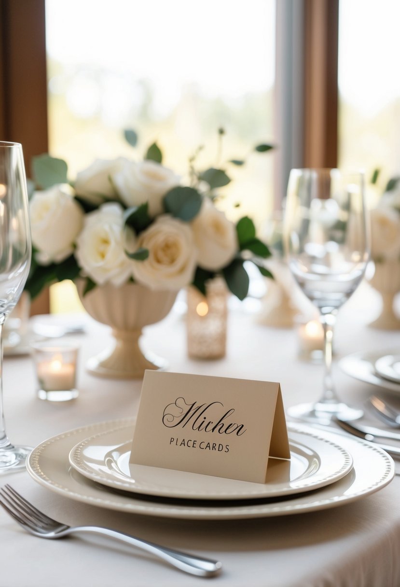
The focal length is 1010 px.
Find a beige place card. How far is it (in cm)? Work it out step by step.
Location: (210, 425)
Opposite edges: (137, 418), (286, 432)
Size in pixels = sqrt((286 - 137)^2 + (432 - 418)^2) = 150 px
Real size ≈ 10.8 cm
Depth = focal length * real size / size in pixels = 1010 * 10.8 / 150 = 72.7 cm
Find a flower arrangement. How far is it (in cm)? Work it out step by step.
Location: (138, 225)
Opposite edges: (31, 215), (267, 246)
Size in pixels = sqrt((267 - 31)^2 + (246 - 215)^2) = 238 px
Real size ≈ 25.9 cm
Depth = focal length * real size / size in pixels = 1010 * 25.9 / 238 = 109.9 cm
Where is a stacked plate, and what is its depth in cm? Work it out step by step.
Location: (209, 496)
Opposite edges: (30, 472), (391, 478)
Size in pixels = sqrt((391 - 30)^2 + (478 - 472)^2) = 361 px
Real size ≈ 25.0 cm
Depth = focal length * real size / size in pixels = 1010 * 25.0 / 361 = 69.9 cm
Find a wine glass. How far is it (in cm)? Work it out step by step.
Location: (326, 258)
Opposite edges: (326, 169), (328, 419)
Size in pixels = sqrt((328 - 326)^2 + (419 - 169)^2) = 250 px
Real size ≈ 24.1 cm
Depth = focal length * real size / size in pixels = 1010 * 24.1 / 250 = 97.4 cm
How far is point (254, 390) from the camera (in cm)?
72.9
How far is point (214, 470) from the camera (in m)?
0.719
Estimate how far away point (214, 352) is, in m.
1.300
